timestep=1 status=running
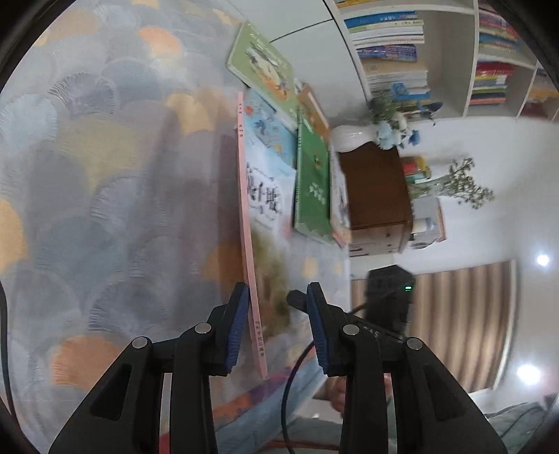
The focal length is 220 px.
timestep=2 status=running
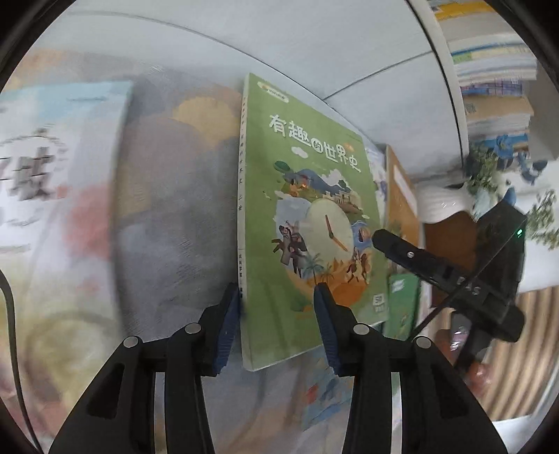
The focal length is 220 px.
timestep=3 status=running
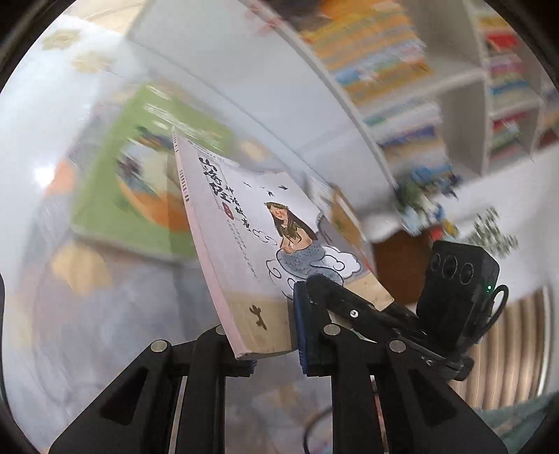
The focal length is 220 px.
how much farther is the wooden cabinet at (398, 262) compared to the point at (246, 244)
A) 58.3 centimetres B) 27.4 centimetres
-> A
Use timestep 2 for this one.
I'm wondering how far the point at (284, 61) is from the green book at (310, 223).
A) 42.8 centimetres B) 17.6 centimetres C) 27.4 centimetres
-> B
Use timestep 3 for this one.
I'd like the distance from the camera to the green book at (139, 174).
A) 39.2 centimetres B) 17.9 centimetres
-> B
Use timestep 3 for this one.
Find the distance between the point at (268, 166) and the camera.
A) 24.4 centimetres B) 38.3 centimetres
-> B
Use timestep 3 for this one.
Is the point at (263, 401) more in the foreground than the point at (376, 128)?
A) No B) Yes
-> B
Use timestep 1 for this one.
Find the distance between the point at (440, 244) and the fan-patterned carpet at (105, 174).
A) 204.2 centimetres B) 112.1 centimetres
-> A
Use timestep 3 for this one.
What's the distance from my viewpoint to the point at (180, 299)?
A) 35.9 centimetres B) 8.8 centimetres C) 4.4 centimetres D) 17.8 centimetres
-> D
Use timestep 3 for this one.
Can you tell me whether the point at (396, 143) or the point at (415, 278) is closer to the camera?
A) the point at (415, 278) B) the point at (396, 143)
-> B
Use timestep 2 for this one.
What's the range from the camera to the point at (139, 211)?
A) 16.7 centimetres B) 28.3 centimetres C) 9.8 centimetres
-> C
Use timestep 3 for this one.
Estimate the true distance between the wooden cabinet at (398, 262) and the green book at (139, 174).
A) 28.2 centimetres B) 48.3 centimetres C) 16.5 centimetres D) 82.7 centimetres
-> D
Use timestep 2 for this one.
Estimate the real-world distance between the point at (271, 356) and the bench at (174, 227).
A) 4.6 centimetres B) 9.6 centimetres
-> B
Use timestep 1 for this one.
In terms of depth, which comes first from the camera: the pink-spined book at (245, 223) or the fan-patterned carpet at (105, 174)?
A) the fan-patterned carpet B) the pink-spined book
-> A
